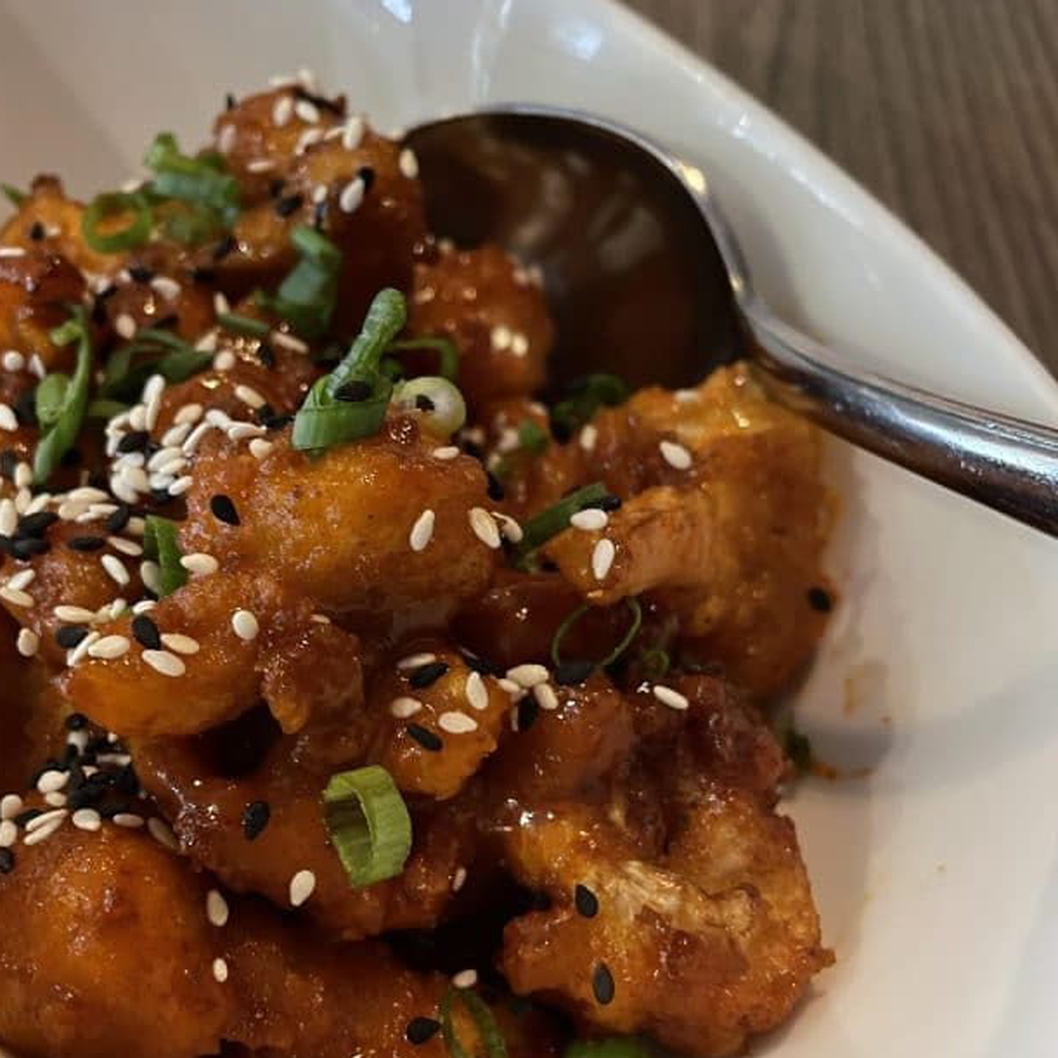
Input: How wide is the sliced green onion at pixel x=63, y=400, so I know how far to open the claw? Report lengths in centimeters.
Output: A grasp on the sliced green onion at pixel x=63, y=400 requires a jaw opening of about 0.7 cm.
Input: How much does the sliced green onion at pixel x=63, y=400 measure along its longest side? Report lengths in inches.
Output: The length of the sliced green onion at pixel x=63, y=400 is about 0.9 in.
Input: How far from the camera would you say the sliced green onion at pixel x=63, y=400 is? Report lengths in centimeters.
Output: The sliced green onion at pixel x=63, y=400 has a depth from the camera of 23.7 cm.
